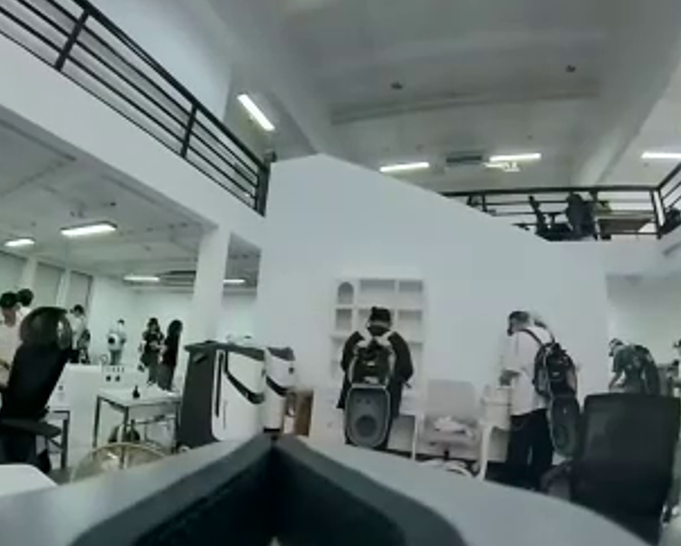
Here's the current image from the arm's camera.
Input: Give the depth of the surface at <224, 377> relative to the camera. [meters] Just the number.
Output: 2.741
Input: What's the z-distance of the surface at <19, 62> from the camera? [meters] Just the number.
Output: 1.403
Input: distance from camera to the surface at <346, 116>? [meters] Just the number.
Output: 7.081
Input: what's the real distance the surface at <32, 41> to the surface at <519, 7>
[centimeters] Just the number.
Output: 599.6
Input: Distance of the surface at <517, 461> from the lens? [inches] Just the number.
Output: 109.1
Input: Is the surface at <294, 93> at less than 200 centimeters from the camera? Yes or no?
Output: No.
